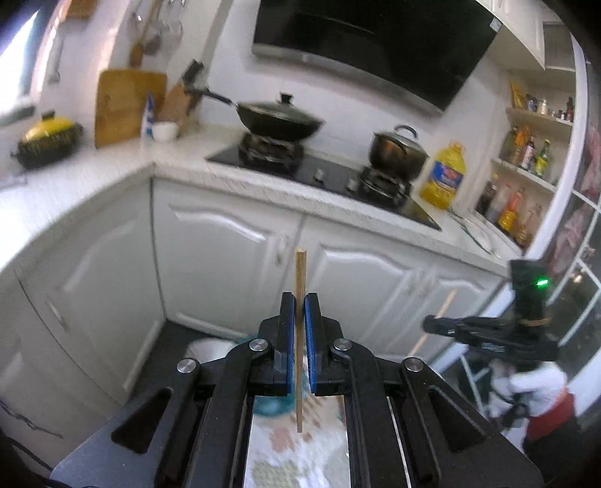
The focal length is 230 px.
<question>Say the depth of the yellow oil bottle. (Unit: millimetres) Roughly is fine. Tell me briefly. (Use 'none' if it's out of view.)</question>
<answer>Roughly 893 mm from the viewpoint.</answer>
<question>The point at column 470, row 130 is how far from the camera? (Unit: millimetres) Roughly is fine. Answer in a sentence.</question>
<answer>It's roughly 861 mm from the lens.</answer>
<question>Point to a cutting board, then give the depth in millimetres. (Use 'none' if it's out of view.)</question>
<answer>column 128, row 106, 547 mm</answer>
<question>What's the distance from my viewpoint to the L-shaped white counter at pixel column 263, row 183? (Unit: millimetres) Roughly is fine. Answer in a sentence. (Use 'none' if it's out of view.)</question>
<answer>I'd estimate 535 mm.</answer>
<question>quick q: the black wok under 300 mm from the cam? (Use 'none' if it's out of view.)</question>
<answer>no</answer>
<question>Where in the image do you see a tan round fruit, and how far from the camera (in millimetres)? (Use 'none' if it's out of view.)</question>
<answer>none</answer>
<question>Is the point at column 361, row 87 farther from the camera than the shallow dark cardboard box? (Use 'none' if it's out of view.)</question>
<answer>none</answer>
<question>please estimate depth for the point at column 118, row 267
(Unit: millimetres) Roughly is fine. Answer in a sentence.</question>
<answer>It's about 480 mm away.</answer>
